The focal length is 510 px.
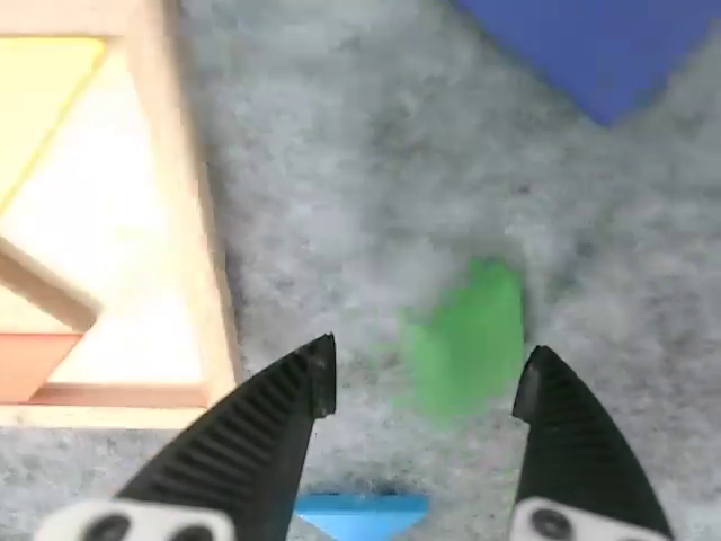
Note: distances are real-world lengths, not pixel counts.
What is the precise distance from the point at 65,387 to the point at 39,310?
3.6 cm

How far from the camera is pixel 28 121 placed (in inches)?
4.42

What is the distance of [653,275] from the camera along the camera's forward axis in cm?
13.4

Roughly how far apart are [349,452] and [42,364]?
0.328 feet

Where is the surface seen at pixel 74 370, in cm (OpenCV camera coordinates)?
(-8.7, 3.3, 16.0)

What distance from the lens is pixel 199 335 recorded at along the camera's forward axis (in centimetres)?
14.1

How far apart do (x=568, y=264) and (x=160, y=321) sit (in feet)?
0.372

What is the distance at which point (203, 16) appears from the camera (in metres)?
0.106

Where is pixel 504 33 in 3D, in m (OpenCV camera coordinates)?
(0.030, -0.046, 0.102)

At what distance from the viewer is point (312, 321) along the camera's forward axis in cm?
14.8

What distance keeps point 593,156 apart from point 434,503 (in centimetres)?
13.6

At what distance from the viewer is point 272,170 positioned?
124 mm

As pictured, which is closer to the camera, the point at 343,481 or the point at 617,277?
the point at 617,277

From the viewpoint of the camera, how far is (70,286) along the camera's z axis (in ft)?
0.467

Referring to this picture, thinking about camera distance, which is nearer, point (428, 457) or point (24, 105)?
point (24, 105)

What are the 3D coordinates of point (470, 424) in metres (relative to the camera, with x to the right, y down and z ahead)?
(0.038, 0.052, 0.166)

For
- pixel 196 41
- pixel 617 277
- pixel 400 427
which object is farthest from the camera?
pixel 400 427

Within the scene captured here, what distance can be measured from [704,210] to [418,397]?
9.2 cm

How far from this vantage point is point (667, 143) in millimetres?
115

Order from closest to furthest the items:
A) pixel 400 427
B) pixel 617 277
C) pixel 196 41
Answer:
pixel 196 41 → pixel 617 277 → pixel 400 427

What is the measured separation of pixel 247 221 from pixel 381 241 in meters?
0.035

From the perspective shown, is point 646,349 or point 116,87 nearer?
point 116,87

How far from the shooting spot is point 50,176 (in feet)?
0.407
